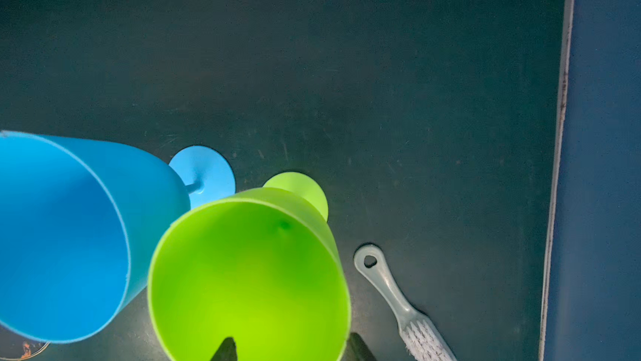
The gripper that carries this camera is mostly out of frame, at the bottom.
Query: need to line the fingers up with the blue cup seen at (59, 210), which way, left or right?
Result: Left.
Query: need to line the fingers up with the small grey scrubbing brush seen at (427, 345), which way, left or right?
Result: Right.
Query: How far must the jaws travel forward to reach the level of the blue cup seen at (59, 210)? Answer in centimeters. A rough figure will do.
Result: About 6 centimeters.
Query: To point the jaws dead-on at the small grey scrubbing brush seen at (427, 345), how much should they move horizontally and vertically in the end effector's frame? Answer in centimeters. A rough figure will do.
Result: Right 15 centimeters, down 15 centimeters.
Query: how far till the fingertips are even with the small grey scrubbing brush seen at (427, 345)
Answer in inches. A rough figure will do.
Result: About 4 inches.
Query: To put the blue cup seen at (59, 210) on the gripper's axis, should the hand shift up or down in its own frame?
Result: Up.
